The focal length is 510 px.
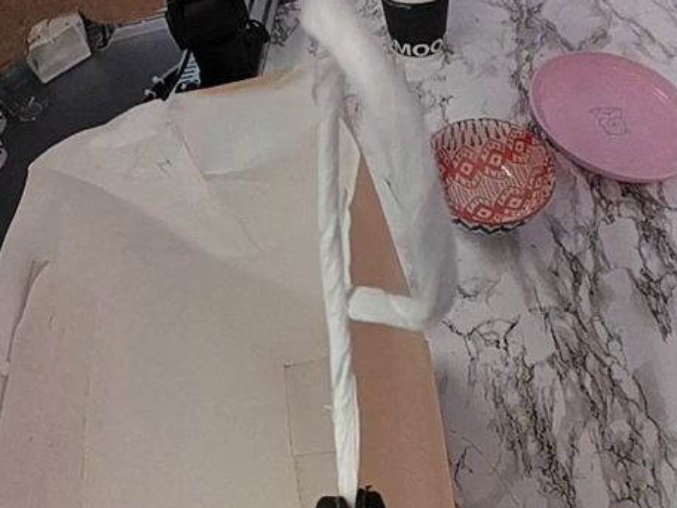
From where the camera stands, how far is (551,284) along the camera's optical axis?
0.41m

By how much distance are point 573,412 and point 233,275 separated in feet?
0.99

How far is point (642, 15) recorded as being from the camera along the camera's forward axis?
601 mm

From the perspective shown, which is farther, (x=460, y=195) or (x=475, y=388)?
(x=460, y=195)

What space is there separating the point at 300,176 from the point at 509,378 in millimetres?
304

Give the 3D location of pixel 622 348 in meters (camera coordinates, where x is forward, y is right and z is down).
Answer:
(0.370, 0.232, 0.076)

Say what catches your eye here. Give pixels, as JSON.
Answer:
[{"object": "white handle", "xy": [413, 174]}]

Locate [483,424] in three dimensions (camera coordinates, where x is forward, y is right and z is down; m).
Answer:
(0.358, 0.108, 0.127)

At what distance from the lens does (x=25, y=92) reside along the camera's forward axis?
26.50 inches

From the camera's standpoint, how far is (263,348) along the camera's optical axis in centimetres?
20.5

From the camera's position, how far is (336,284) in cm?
7.4

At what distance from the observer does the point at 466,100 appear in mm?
538

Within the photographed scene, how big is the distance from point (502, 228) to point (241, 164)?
313 millimetres

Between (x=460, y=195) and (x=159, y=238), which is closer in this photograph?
(x=159, y=238)

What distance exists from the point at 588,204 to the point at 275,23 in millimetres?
489

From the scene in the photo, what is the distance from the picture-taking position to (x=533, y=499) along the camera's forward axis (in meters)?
0.32

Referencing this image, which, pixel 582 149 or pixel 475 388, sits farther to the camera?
pixel 582 149

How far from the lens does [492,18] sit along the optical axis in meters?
0.62
